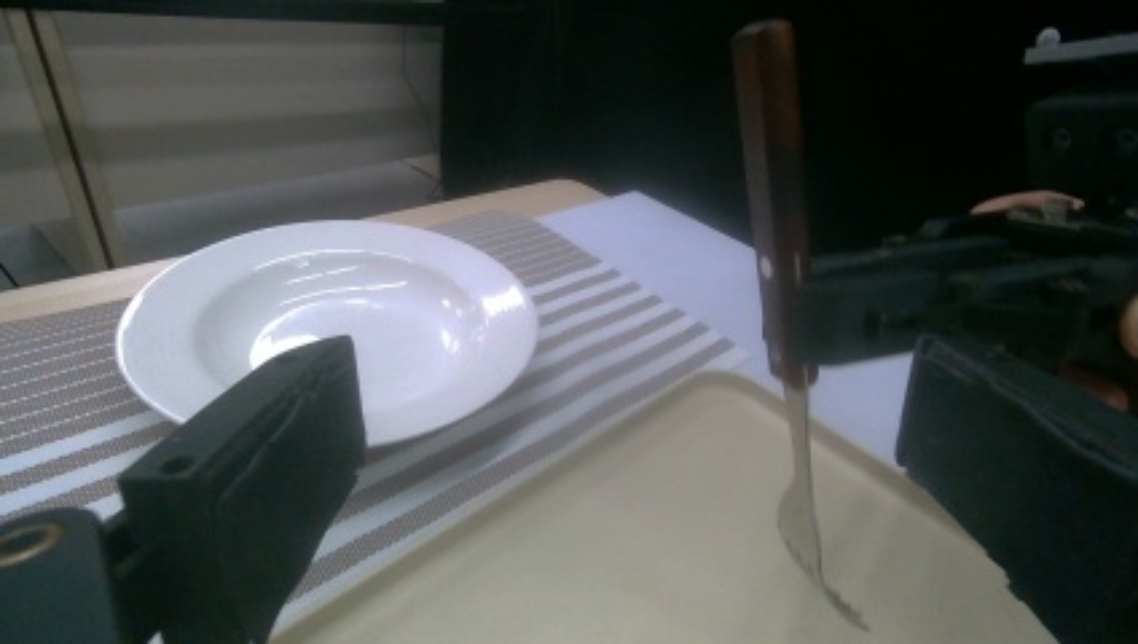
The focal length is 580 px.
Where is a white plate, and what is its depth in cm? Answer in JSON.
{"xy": [299, 283], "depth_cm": 37.0}
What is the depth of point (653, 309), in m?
0.444
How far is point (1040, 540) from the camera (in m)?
0.067
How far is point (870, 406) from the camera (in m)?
0.385
